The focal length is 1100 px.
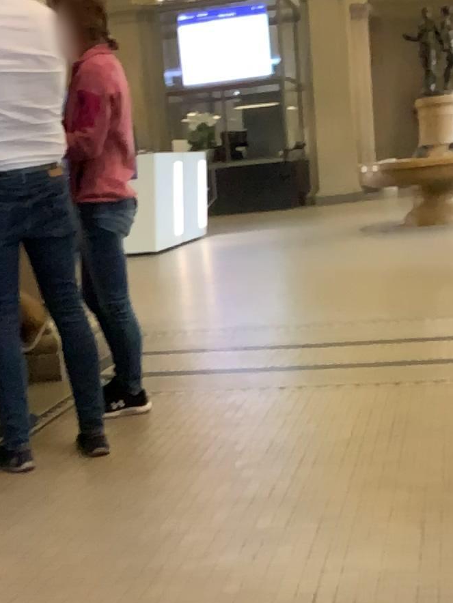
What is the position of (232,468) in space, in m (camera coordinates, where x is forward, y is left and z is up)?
(3.46, -0.02, -0.53)

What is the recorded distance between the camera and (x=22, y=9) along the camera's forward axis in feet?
11.7

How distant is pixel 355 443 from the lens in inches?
142

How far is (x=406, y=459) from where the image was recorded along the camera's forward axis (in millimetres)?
3394

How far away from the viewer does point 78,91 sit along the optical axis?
4.08 metres

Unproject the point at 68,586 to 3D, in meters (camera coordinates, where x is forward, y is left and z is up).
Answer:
(2.57, 0.38, -0.68)

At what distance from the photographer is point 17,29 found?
3534 mm

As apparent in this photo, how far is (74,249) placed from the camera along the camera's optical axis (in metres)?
3.88

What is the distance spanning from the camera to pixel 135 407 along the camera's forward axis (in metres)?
4.44

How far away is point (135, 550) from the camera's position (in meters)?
2.79

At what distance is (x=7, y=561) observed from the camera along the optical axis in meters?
2.78
